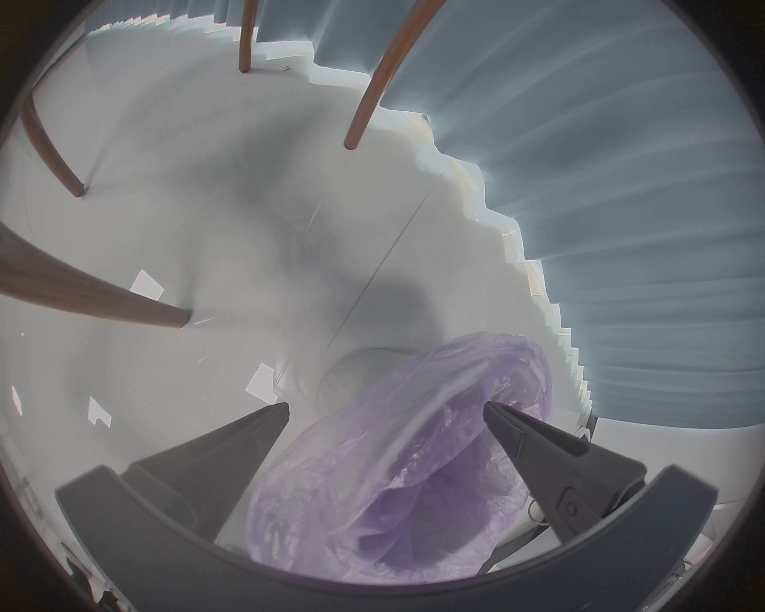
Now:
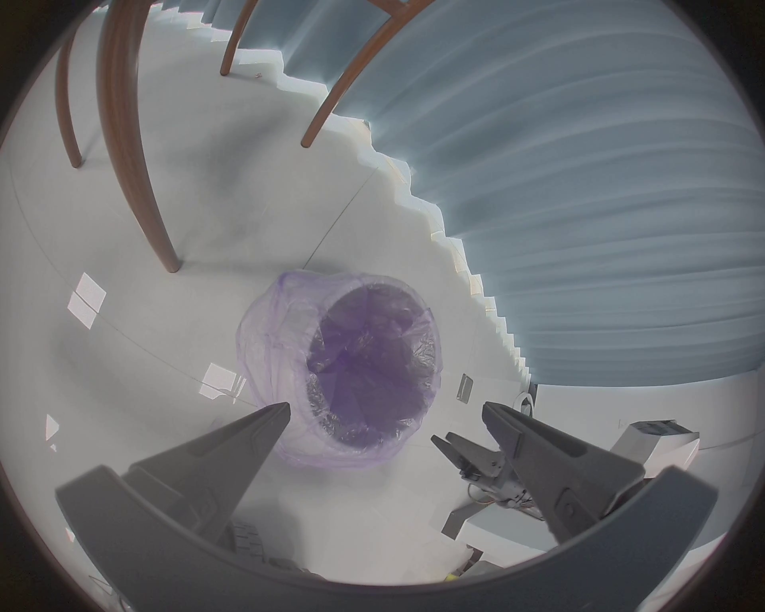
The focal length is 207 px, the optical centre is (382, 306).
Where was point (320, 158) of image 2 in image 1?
[370, 162]
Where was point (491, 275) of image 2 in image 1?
[573, 305]
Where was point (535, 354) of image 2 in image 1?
[603, 389]
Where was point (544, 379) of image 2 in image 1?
[605, 413]
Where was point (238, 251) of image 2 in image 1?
[263, 296]
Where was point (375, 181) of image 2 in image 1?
[440, 190]
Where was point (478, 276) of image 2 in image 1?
[557, 306]
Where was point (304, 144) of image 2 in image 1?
[348, 145]
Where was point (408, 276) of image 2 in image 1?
[480, 312]
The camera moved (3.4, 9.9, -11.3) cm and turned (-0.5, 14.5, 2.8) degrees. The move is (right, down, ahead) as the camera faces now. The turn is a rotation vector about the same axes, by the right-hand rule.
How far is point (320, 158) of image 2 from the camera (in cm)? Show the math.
Match in image 1: (370, 162)
Lens distortion: too large to triangulate
Depth by eye ≈ 46.6 cm
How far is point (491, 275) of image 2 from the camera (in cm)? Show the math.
Match in image 1: (573, 305)
Lens distortion: too large to triangulate
Depth by eye ≈ 90.5 cm
